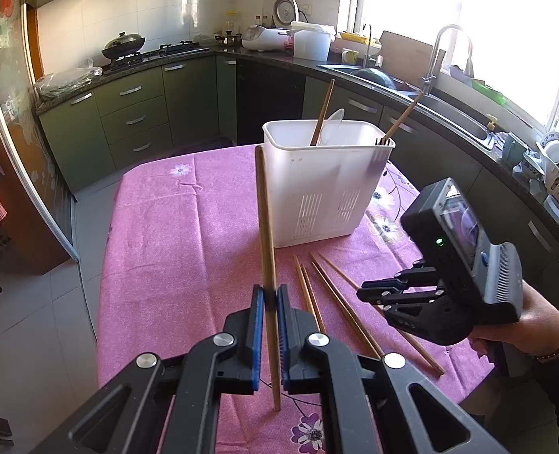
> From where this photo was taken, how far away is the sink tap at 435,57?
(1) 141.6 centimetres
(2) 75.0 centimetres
(2)
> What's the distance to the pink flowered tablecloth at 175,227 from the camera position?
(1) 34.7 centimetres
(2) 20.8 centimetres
(1)
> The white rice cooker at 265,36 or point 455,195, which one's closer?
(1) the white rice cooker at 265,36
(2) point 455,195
(2)
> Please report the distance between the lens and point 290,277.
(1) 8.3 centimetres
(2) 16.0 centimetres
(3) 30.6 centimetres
(3)
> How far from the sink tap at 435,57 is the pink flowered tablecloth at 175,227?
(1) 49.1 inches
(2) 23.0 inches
(1)
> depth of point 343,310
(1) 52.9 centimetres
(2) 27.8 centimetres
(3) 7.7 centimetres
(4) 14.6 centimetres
(2)
